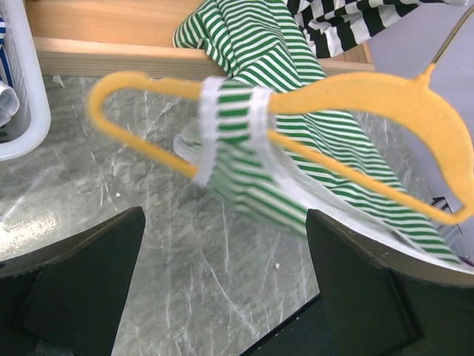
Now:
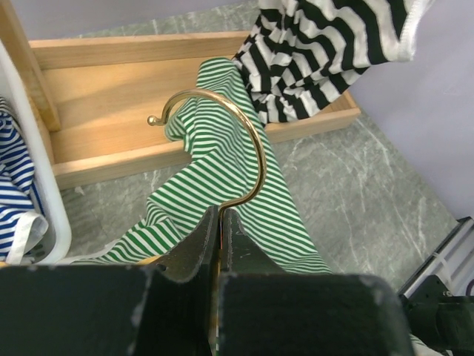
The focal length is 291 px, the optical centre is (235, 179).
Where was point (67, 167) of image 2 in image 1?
[48, 45]
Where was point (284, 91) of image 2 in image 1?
[309, 24]
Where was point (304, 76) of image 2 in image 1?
[336, 7]
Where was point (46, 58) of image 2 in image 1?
out of view
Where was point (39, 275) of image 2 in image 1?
on the gripper
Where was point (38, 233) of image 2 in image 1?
[5, 112]
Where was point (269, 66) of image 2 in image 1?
out of view
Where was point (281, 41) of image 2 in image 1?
out of view
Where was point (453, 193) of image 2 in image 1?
[436, 172]
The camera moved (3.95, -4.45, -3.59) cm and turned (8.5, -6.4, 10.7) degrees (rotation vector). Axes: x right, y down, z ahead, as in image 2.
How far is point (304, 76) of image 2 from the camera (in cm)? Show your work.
Match in image 1: (336, 7)
Lens distortion: small
Without the rotation = (336, 7) rotated by (-8.5, 6.4, -10.7) degrees = (335, 38)
Parallax in y = 38 - 76 = -38 px
Pixels from centre = 38 - 179 = -141 px
Depth = (focal length · move down - pixels from centre · move ahead) / parallax = (291 · (-4.45) - (-141) · (-3.59)) / (-38) = (-1294.95 - 506.19) / (-38) = -1801.14 / (-38) = 47.4 cm
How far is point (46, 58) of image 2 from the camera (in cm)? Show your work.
Match in image 1: out of view, so can't triangulate
Estimated depth ≈ 46.5 cm
